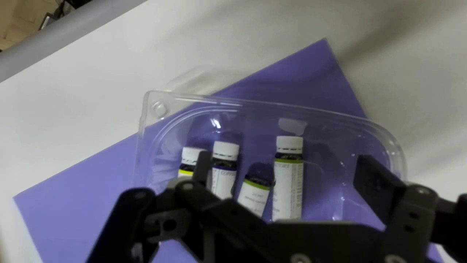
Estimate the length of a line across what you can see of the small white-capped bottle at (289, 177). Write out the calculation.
Physical span ≈ 2.4 cm
Opposite edges: (274, 177), (303, 178)
Span in the image = √((303 - 274)² + (178 - 177)²) = 29 px
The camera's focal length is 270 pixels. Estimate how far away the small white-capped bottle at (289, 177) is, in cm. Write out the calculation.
Distance = focal length · physical span / span in the image = 270 · 2.4 / 29 = 22.3 cm
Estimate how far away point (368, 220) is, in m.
0.23
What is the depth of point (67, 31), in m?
0.26
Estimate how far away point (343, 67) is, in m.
0.24
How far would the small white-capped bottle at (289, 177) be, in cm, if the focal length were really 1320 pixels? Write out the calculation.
Distance = focal length · physical span / span in the image = 1320 · 2.4 / 29 = 109.2 cm
